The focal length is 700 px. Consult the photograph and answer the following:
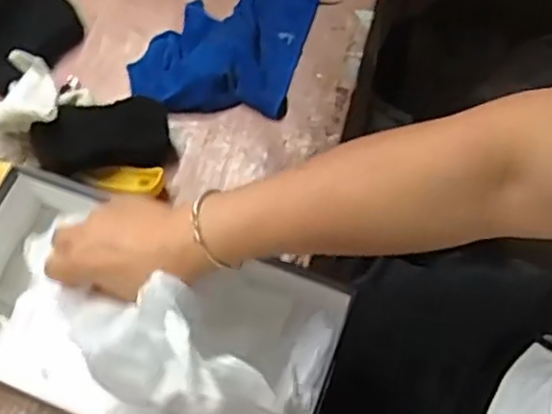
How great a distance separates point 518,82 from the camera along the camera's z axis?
1119 millimetres

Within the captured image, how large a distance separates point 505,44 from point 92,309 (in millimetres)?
940

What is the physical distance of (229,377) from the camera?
1.511 ft

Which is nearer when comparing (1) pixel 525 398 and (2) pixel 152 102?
(1) pixel 525 398

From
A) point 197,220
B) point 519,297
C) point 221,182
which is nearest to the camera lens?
point 197,220

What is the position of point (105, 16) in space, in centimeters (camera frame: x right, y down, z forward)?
(-18.6, -20.7, 73.7)

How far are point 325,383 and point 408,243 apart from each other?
0.435ft

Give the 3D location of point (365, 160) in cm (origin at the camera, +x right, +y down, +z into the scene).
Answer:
(5.5, -3.0, 43.8)

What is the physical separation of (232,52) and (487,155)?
1.145ft

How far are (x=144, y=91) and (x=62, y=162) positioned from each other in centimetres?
10.9

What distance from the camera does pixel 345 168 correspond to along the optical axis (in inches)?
17.40

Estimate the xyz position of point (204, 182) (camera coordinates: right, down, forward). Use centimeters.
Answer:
(-6.8, -2.4, 65.4)

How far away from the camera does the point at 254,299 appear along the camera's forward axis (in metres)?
0.59

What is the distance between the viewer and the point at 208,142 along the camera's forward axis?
2.216 feet

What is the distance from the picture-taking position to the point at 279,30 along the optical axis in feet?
2.40

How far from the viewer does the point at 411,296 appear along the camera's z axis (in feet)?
1.90

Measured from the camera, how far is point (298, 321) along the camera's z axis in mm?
575

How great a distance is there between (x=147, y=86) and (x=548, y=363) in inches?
16.76

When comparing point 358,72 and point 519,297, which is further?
point 358,72

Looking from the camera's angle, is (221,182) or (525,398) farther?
(221,182)

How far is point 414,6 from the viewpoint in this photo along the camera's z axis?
41.81 inches

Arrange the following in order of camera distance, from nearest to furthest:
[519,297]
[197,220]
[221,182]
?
[197,220]
[519,297]
[221,182]

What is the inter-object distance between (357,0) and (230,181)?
26.2 cm
